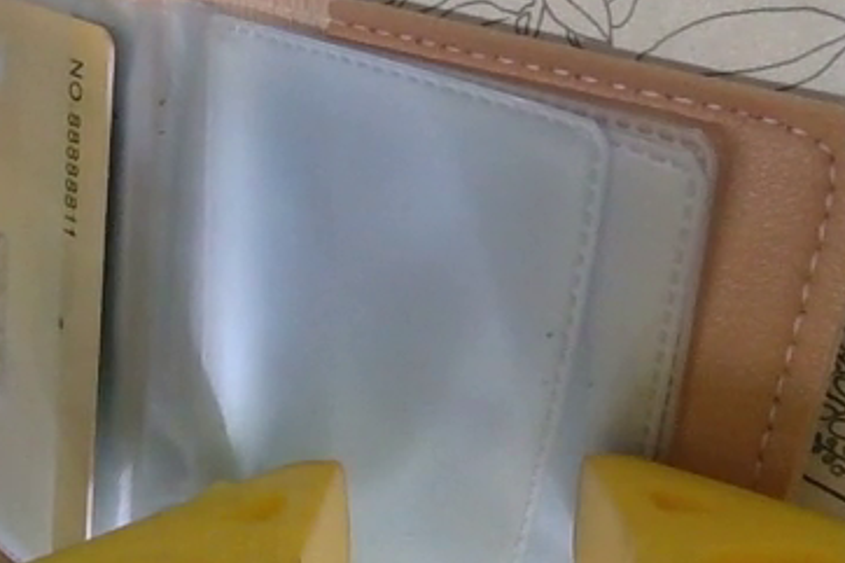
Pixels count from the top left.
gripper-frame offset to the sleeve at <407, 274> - left by 0.7 cm / up by 1.7 cm / forward by 1.7 cm
